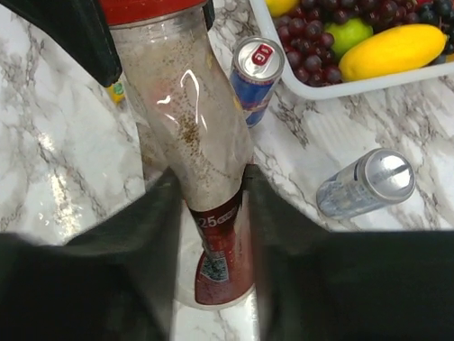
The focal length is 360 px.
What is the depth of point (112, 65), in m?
0.11
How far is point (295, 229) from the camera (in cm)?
8.0
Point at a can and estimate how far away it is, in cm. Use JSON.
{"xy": [378, 180], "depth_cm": 31.0}
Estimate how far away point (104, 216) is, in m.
0.41
